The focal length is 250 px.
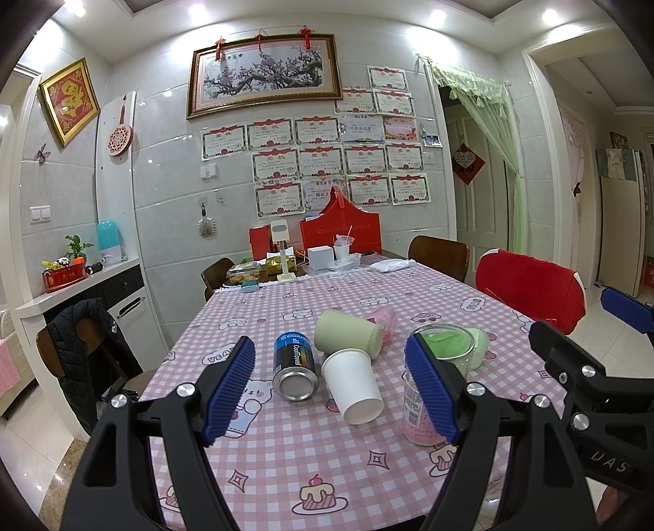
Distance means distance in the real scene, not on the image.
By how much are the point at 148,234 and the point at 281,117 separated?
3.636 feet

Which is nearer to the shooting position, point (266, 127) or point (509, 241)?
point (266, 127)

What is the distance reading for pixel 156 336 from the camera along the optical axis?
1.374 meters

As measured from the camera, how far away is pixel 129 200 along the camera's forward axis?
3.923 ft

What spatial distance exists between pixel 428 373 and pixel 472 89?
2274mm

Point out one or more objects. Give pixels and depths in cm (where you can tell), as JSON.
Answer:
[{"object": "pale green cup", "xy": [348, 333], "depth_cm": 41.1}, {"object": "white paper cup", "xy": [354, 384], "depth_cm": 29.2}, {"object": "clear jar", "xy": [414, 412]}, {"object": "dark can", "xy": [294, 364], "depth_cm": 33.2}, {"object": "pink checked tablecloth", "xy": [311, 458], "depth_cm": 23.7}, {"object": "pink cup", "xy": [386, 323], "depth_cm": 45.9}]

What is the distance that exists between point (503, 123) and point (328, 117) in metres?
1.557

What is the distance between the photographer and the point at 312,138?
1.356 metres

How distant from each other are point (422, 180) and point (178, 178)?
1569 mm

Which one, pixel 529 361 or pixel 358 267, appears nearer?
pixel 529 361

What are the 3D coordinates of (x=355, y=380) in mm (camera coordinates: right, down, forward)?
(33, 136, 297)

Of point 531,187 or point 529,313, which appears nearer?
point 529,313

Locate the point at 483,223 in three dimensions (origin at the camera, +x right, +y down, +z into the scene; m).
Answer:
(1.531, -0.494, 2.130)

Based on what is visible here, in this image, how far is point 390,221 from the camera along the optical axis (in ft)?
5.113

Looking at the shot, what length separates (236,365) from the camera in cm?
9.2

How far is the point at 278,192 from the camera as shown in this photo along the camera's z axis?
1402 millimetres

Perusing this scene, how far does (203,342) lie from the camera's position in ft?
1.750

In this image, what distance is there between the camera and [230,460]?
22.9 cm
